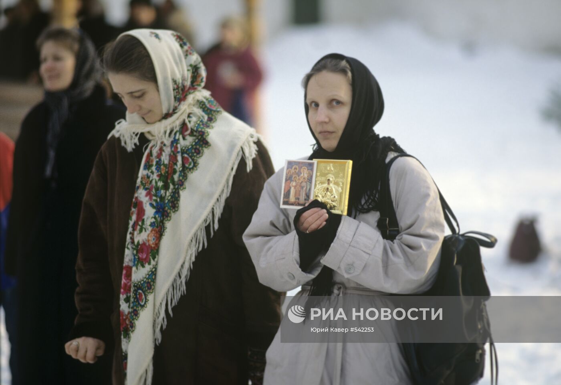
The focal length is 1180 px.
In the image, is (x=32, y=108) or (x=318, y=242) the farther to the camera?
(x=32, y=108)

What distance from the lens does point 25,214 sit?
5945 millimetres

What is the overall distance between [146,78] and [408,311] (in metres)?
1.37

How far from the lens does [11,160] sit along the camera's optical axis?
688 cm

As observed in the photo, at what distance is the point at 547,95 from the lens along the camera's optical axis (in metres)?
16.0

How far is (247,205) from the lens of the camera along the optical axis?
167 inches

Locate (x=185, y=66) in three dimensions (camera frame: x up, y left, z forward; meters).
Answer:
(0.47, 0.36, 4.43)

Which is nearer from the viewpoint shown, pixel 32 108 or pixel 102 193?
pixel 102 193

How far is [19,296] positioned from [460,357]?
10.2 feet

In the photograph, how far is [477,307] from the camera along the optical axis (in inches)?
134

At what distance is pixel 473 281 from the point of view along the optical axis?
3373 mm

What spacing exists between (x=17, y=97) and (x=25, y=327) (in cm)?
1144

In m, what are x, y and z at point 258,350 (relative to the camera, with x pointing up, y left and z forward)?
(-0.58, 0.08, 4.34)

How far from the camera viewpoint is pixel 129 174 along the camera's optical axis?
14.8 ft

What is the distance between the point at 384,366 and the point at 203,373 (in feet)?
3.72

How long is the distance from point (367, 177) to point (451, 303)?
0.45m

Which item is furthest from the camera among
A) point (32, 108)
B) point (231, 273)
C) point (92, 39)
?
point (92, 39)

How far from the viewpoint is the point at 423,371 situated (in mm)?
3340

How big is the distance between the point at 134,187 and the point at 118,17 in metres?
16.0

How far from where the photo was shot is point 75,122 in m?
5.76

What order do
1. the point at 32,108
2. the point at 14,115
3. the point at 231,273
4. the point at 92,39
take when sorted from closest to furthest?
the point at 231,273
the point at 32,108
the point at 92,39
the point at 14,115

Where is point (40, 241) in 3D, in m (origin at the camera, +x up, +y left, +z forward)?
(-0.24, 1.17, 5.75)

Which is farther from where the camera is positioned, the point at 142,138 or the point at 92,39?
the point at 92,39
